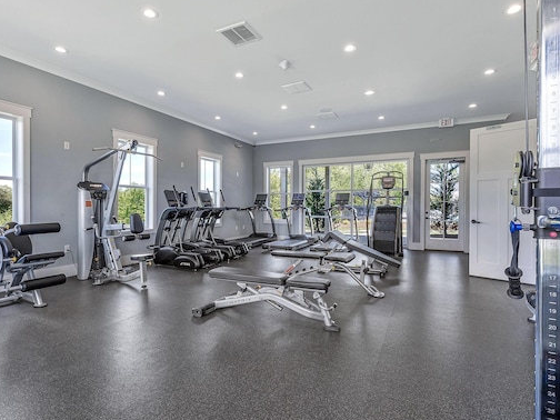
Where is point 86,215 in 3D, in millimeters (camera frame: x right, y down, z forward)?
(-3059, 77, 4821)

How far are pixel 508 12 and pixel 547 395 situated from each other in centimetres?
402

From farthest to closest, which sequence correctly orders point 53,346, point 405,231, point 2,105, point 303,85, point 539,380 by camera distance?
point 405,231 → point 303,85 → point 2,105 → point 53,346 → point 539,380

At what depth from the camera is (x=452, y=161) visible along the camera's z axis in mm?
8272

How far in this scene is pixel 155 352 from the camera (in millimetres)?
2500

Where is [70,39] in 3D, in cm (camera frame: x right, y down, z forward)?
(-274, -223, 397)

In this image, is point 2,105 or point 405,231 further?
point 405,231

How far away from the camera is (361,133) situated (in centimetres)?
912

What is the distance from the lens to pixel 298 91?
5.95 metres

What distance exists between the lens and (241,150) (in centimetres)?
1001

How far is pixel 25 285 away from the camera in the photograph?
3.35m

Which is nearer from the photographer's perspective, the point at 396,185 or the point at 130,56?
the point at 130,56

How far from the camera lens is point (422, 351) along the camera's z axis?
2.63 meters

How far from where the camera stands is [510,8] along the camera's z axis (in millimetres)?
3519

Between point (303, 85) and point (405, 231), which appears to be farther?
point (405, 231)

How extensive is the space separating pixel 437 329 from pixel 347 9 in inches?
135

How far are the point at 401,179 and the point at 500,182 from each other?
3.63 meters

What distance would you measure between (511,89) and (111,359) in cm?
732

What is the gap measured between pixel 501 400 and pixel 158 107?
7034 millimetres

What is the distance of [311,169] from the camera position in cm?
996

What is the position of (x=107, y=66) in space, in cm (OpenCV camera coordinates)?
(-270, -224, 477)

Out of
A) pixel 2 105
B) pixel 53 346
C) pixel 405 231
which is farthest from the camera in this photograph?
pixel 405 231

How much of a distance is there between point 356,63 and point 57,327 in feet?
16.6
